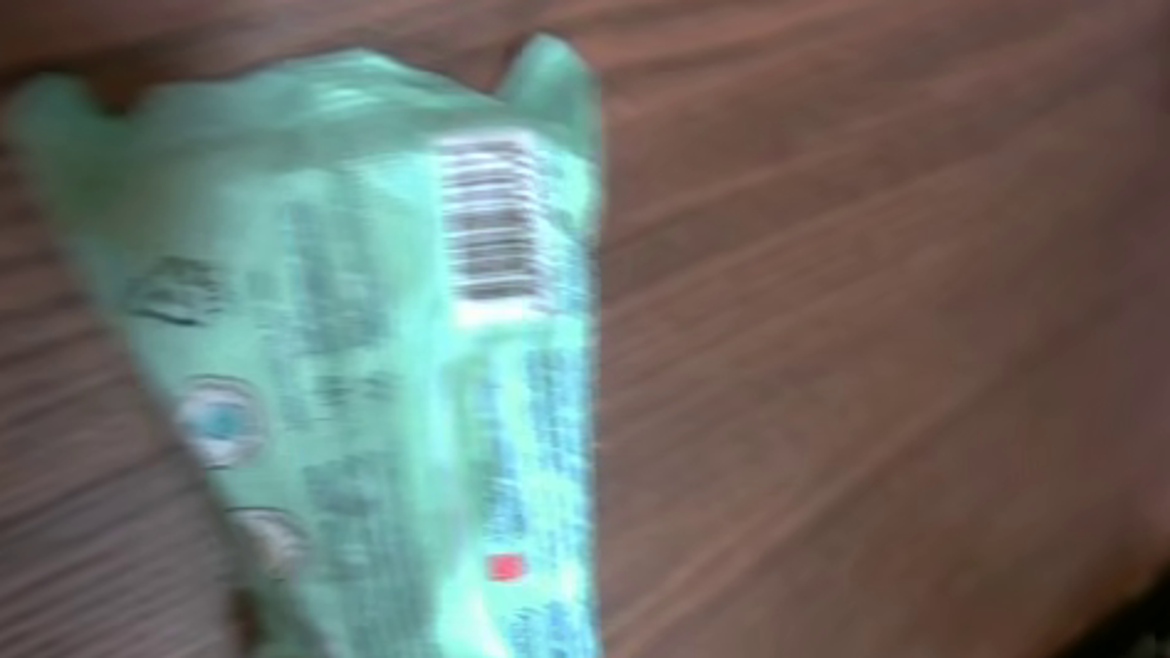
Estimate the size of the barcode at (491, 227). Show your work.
True size ≈ 2.6 cm
Edges: (485, 135), (498, 310)
Apparent size = √((498 - 485)² + (310 - 135)²) = 175 px
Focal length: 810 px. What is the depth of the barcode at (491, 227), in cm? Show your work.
Distance = focal length · true size / apparent size = 810 · 2.6 / 175 = 12.0 cm
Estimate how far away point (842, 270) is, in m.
0.197
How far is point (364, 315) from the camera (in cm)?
11.5
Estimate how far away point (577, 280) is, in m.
0.135
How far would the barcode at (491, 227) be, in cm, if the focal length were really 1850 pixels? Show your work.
Distance = focal length · true size / apparent size = 1850 · 2.6 / 175 = 27.5 cm
